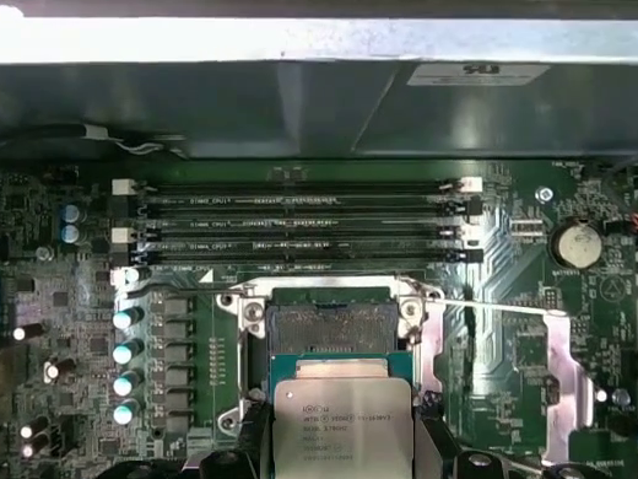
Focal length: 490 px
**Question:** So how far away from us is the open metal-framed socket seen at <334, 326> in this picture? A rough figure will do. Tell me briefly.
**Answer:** About 22 cm from the camera.

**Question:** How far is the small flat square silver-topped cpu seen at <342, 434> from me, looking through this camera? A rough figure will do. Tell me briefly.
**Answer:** It's about 15 cm away.

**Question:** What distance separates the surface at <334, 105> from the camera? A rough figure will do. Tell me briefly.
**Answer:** Approximately 14 cm.

